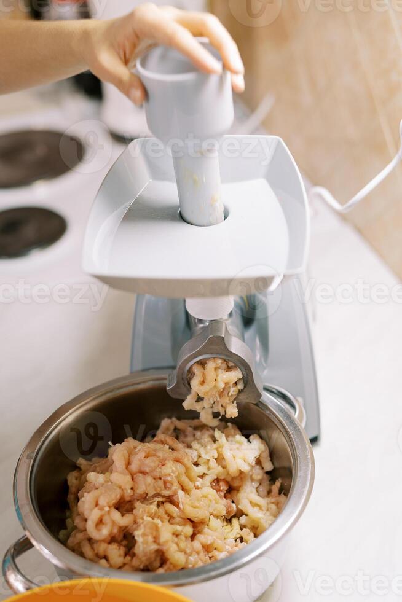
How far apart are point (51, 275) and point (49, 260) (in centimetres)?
4

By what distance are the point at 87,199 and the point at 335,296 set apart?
53cm

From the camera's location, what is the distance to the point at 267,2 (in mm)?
1188

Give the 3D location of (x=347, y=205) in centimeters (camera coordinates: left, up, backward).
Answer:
(-18, 12, -75)

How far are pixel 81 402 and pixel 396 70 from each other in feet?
2.10

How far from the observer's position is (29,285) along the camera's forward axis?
1009mm

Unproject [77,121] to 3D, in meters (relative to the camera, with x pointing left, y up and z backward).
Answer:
(0.29, 0.42, -1.39)

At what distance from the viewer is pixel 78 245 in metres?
1.08

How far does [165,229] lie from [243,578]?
0.31 m

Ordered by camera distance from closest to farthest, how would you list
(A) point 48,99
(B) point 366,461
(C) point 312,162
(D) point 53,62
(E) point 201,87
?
(E) point 201,87 → (D) point 53,62 → (B) point 366,461 → (C) point 312,162 → (A) point 48,99

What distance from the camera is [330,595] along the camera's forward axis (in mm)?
599

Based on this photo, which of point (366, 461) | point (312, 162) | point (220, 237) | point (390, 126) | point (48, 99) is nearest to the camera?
point (220, 237)

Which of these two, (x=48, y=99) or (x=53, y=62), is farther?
(x=48, y=99)

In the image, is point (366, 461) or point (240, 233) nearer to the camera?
point (240, 233)

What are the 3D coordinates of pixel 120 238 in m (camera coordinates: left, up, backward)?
(0.07, 0.05, -0.52)

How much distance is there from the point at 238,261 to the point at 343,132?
2.12 ft

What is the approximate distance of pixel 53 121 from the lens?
1.41 m

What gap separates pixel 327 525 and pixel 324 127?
0.71 metres

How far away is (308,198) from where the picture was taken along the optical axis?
1.00m

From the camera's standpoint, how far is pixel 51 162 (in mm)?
1277

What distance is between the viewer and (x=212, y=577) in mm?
462

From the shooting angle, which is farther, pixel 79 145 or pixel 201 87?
pixel 79 145

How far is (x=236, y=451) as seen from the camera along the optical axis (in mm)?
612
